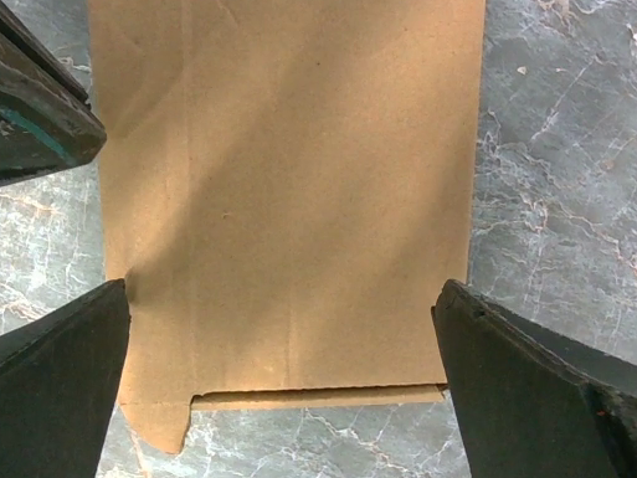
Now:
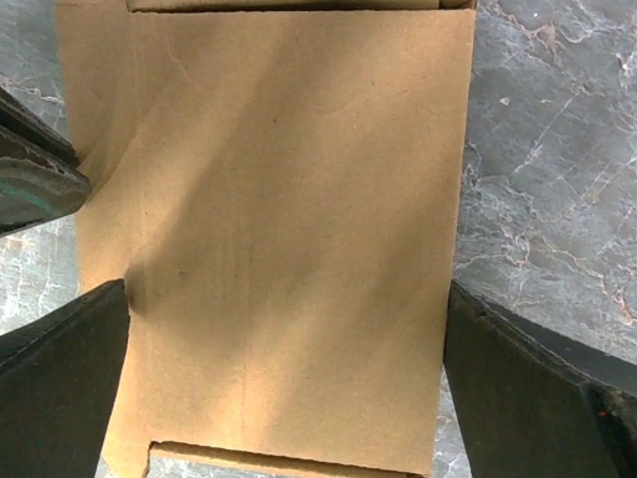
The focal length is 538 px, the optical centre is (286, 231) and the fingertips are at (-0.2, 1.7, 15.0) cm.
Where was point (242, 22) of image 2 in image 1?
out of view
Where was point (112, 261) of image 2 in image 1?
[145, 219]
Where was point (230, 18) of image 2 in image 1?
out of view
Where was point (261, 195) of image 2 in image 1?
[304, 135]
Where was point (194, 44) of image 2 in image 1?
out of view
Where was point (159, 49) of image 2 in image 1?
out of view
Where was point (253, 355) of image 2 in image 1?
[297, 293]
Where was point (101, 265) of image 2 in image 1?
[134, 224]
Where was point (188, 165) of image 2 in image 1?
[233, 109]
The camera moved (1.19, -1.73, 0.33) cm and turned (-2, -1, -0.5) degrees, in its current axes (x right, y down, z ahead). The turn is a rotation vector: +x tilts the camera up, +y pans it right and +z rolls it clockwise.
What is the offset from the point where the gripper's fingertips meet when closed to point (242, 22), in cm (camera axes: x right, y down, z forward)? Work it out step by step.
Same point in image 1: out of view, so can't triangulate
Depth by eye ≈ 13.0 cm
Right of the camera = (x - centre x) * depth / focal length = (242 - 286) * 13.0 / 538 = -1.1 cm
Down from the camera = (y - centre y) * depth / focal length = (22 - 231) * 13.0 / 538 = -5.1 cm
From the fingertips = (right, down, depth) - fingertips = (-1.1, -5.1, 13.0) - (-0.2, 1.7, 15.0) = (-0.9, -6.8, -2.0) cm
If I closed now, would that point be between the fingertips? no
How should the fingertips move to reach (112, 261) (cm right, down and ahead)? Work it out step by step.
Same point in image 1: (145, 219)
Lens distortion: small
Without the rotation = (145, 219) rotated by (2, 1, 0.5) degrees = (155, 199)
Disparity in y = 199 - 261 = -62 px
Pixels from centre = 199 - 231 = -32 px
Depth = (focal length * move down - pixels from centre * move ahead) / disparity = (538 * (-1.73) - (-32) * 0.33) / (-62) = (-930.74 - (-10.56)) / (-62) = -920.18 / (-62) = 14.8 cm
Right of the camera = (x - centre x) * depth / focal length = (112 - 286) * 14.8 / 538 = -4.8 cm
Down from the camera = (y - centre y) * depth / focal length = (261 - 231) * 14.8 / 538 = 0.8 cm
From the fingertips = (right, down, depth) - fingertips = (-4.8, 0.8, 14.8) - (-0.2, 1.7, 15.0) = (-4.6, -0.9, -0.2) cm
If I closed now, would that point be between the fingertips? maybe
